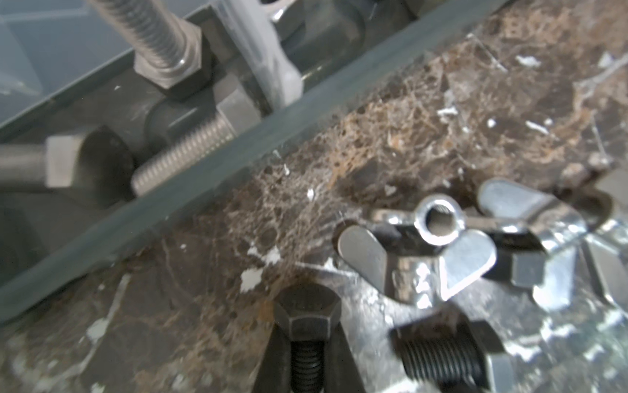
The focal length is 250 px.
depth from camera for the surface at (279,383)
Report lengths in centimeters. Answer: 6.4
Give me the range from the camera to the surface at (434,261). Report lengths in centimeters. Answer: 9.1
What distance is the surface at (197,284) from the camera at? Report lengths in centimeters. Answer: 9.9
